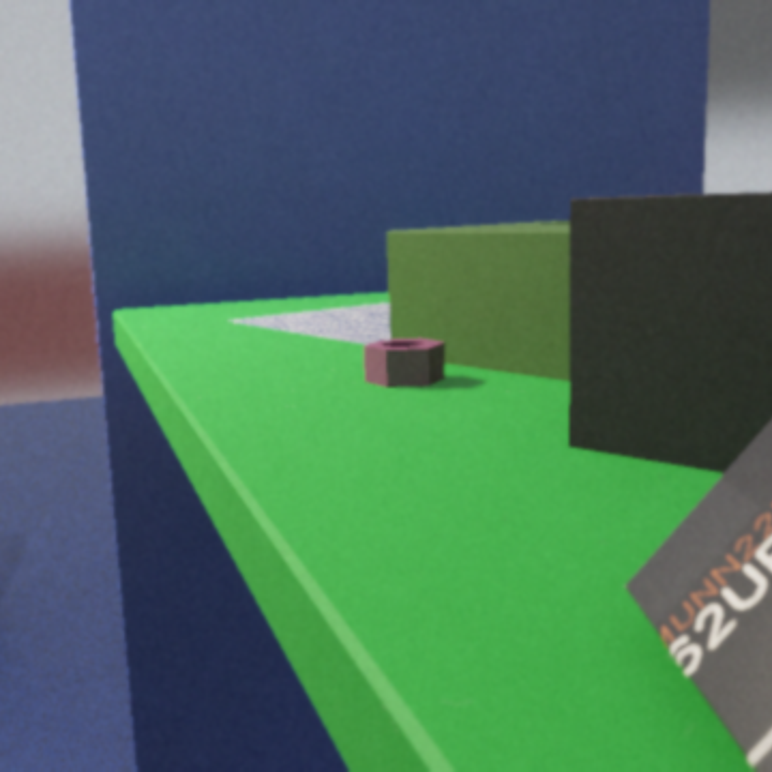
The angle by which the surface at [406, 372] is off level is 90°.
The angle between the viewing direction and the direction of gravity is 79°.
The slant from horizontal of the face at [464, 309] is 90°.
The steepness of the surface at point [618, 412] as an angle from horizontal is 90°.
